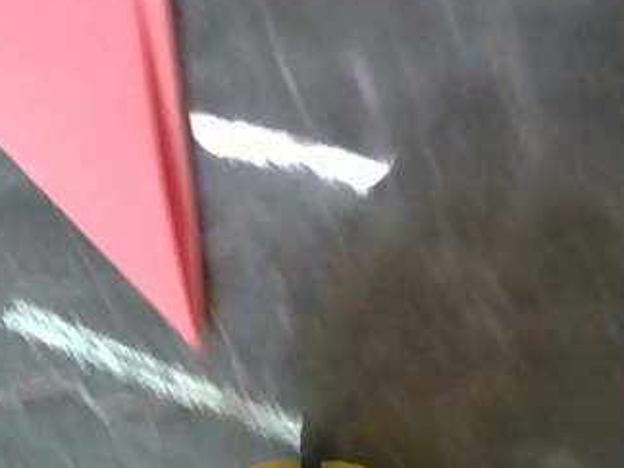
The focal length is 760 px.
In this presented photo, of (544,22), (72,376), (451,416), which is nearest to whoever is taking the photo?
(544,22)

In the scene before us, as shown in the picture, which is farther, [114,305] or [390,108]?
[114,305]

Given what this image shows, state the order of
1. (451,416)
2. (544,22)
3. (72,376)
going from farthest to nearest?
1. (72,376)
2. (451,416)
3. (544,22)

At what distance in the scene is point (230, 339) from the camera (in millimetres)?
91

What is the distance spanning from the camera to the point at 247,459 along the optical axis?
99 millimetres

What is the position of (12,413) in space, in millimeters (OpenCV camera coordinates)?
(-46, 28, 118)

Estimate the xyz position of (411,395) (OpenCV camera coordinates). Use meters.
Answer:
(0.011, 0.018, 0.083)

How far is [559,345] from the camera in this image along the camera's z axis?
73mm

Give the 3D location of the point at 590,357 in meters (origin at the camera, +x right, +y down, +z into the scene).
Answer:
(0.027, 0.012, 0.072)

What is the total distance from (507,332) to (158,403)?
0.050 m

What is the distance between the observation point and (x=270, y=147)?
7.6 centimetres

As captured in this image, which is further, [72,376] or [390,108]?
[72,376]

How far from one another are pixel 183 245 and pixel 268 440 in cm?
2.8

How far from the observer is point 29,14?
80 millimetres

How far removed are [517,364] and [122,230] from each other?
4.7cm

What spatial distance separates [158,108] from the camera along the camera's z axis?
0.257 ft

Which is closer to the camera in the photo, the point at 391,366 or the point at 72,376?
the point at 391,366

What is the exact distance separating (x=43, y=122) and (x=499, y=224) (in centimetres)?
5.3

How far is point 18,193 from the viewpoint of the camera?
3.72 inches

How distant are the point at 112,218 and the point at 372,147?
35mm

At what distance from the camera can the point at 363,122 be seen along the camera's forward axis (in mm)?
71

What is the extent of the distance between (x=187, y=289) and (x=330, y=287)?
0.018 m

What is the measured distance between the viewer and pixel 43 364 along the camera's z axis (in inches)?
4.27
